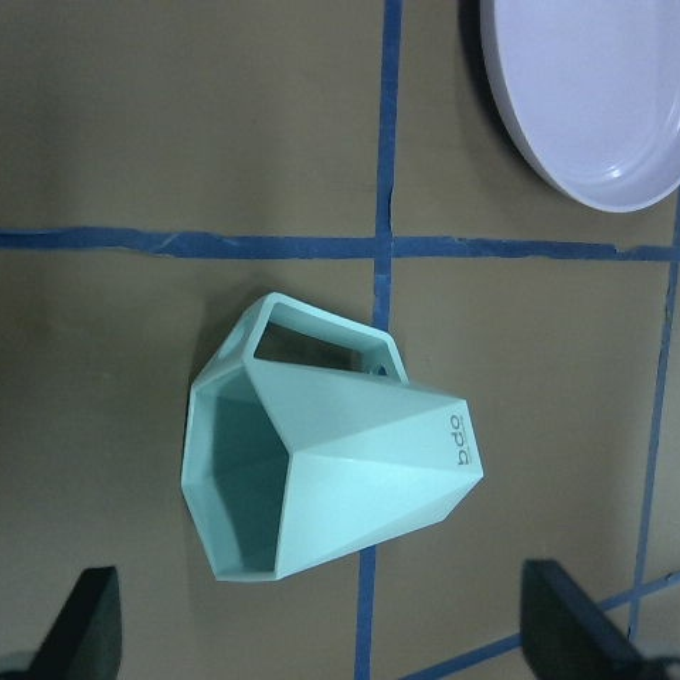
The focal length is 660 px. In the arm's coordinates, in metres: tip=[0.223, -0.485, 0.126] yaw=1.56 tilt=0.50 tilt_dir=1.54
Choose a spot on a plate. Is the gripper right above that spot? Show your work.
Plate: at (604, 84)
Going straight down, the gripper lands at: (153, 451)
Gap right in the picture ≈ 0.267 m
Gap up in the picture ≈ 0.171 m
Picture right, in the arm's axes = (cos(yaw), sin(yaw)) = (cos(1.56), sin(1.56)) = (0.011, 1.000)
Picture up, in the arm's axes = (-sin(yaw), cos(yaw)) = (-1.000, 0.011)
Move = gap right × picture right + gap up × picture up = 0.267 × (0.011, 1.000) + 0.171 × (-1.000, 0.011) = (-0.168, 0.269) m
New position = tip + move = (0.223, -0.485) + (-0.168, 0.269) = (0.055, -0.216) m
Length of the move = √((-0.168)² + 0.269²) = 0.317 m
Lined up (within 0.02 m)? 0.317 ≥ 0.02, so no
